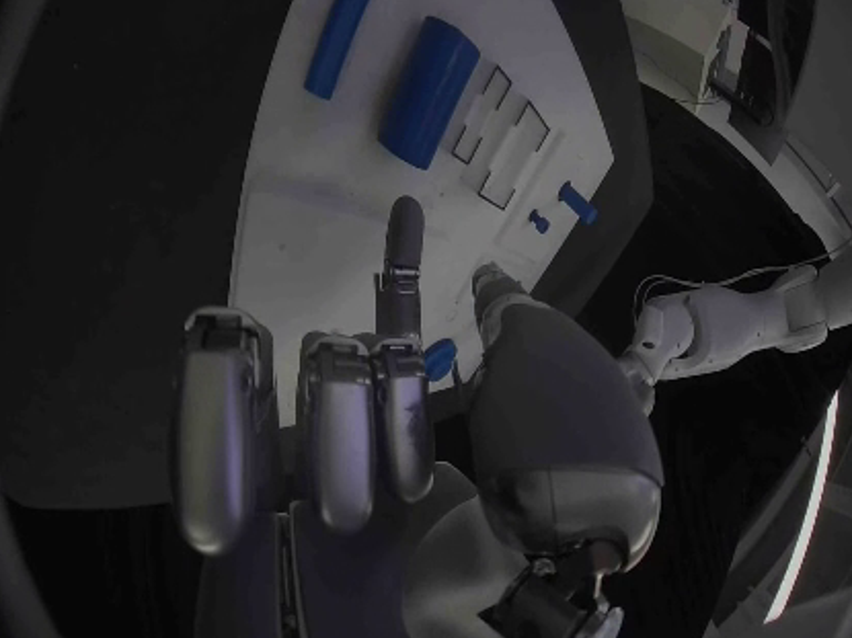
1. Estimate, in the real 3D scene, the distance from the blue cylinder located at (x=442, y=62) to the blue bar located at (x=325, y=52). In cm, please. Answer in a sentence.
Measured in 3D, the distance from the blue cylinder located at (x=442, y=62) to the blue bar located at (x=325, y=52) is 5.5 cm.
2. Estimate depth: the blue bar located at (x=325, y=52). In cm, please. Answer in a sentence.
Seen from the camera, the blue bar located at (x=325, y=52) lies at a depth of 9.8 cm.
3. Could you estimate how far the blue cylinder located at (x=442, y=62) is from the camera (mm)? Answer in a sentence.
The range from the camera to the blue cylinder located at (x=442, y=62) is 115 mm.
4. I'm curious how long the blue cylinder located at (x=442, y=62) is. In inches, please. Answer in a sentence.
The longest visible dimension of the blue cylinder located at (x=442, y=62) is 2.3 in.
